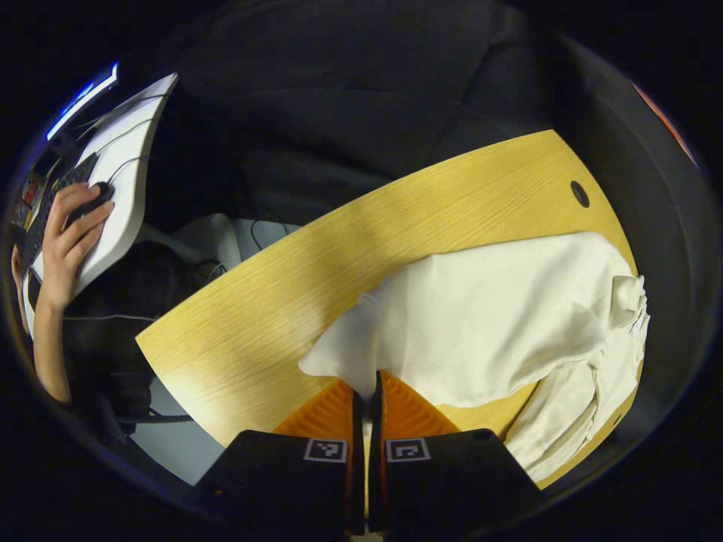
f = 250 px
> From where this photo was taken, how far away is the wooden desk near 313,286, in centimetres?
16.4 centimetres
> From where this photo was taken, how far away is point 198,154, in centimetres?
51.2 centimetres
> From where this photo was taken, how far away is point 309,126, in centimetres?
51.2 centimetres
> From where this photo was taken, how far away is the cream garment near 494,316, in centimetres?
18.6 centimetres
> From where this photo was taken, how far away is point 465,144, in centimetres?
57.8 centimetres
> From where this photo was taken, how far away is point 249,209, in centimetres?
86.2 centimetres
